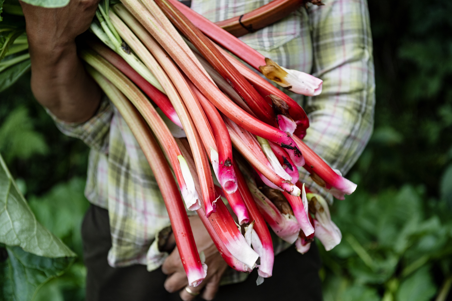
If I'm looking through this camera, how far away is the red rhubarb stalk at column 162, row 181?
(A) 73 centimeters
(B) 24 centimeters
(C) 42 centimeters
A
